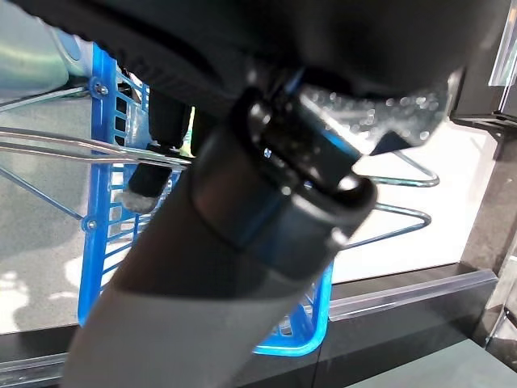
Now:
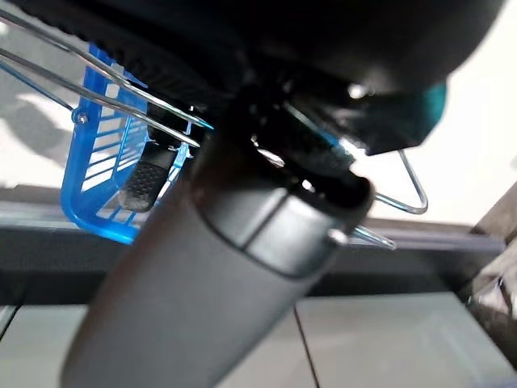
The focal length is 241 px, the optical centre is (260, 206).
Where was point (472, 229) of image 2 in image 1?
[459, 266]
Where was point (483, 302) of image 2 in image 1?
[501, 340]
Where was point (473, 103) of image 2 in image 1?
[415, 157]
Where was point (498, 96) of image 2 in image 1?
[433, 147]
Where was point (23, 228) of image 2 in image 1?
out of view
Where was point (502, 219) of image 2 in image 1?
[481, 250]
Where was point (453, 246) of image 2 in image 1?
[450, 290]
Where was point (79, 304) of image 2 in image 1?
out of view
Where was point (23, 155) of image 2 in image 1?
out of view
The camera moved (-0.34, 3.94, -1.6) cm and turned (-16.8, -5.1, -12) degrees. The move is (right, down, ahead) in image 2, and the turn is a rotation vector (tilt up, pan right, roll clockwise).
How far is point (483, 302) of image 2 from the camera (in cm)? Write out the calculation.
Same point in image 1: (501, 340)
Lens distortion: too large to triangulate
Depth ≈ 111.6 cm
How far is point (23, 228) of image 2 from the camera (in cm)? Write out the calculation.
Same point in image 1: out of view, so can't triangulate
Depth ≈ 49.8 cm
